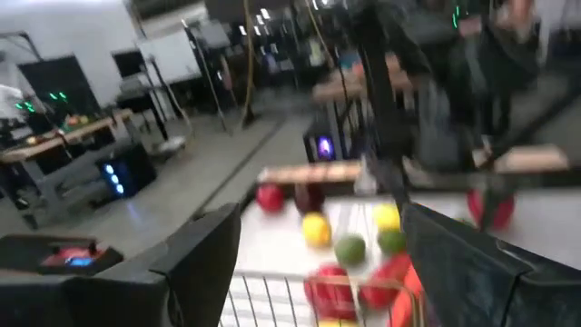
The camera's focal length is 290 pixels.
please estimate depth for point (185,74)
(Unit: m)
4.74 m from the camera.
Compare point (421,26) with point (5,212): which one is closer to the camera?
Closer: point (421,26)
Quick one: depth of point (181,264)? (Unit: m)
About 0.06 m.
